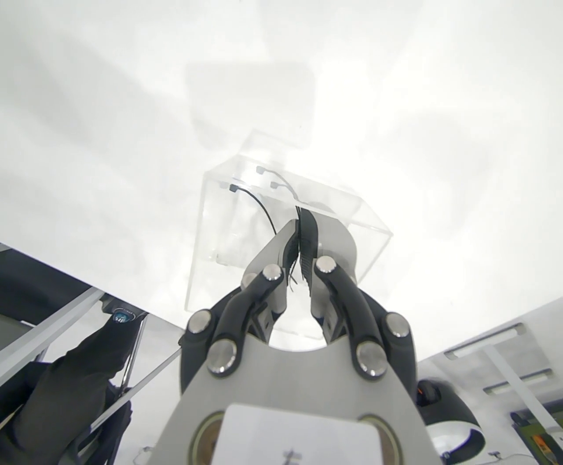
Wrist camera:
If I'm looking through this camera, how far away is point (348,121)? Tell me briefly.

About 11.4 cm.

How far is it from point (90,256) over to point (348,121)? Tell me briefly.

About 21.8 cm.

Compute the depth of point (173,63) in camera coordinates. Tell me briefly.

The camera is 10.1 cm from point (173,63).

Estimate the true distance between point (173,63) and point (431,151). Tell me briefly.

approx 15.3 cm

Measured from the camera, is point (431,151) farther than point (90,256)? Return a boolean.

False

Which is nearer to us in this shot, point (378,54) or point (240,234)? Tell me briefly.

Looks like point (378,54).

Tell me the distance from the viewpoint to point (402,92). Tell me briefly.

That's 10.7 cm.

How far apart are point (378,54) and point (402,92) in real space, point to point? Tell me briefly.

~2.3 cm

